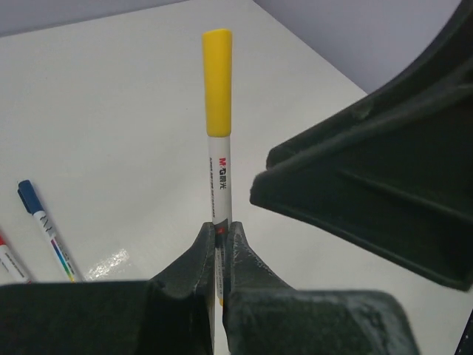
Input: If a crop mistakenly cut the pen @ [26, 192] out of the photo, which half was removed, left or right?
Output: left
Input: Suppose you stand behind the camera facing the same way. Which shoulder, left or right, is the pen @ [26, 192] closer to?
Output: left
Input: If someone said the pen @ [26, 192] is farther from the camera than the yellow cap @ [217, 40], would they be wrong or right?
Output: right
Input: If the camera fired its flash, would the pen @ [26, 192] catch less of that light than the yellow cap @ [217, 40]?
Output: yes
